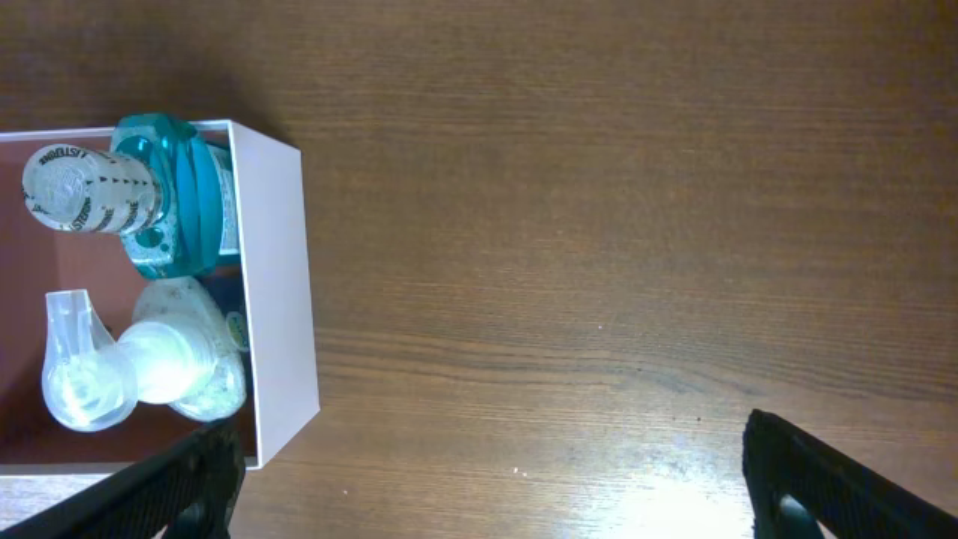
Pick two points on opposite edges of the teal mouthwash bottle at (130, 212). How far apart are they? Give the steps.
Real size ≈ 6.6 cm
Opposite edges: (123, 119), (134, 265)
Size in pixels = √((134 − 123)² + (265 − 119)²) = 146 px
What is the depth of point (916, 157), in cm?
33.0
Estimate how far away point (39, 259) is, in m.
0.345
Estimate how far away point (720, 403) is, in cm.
34.7
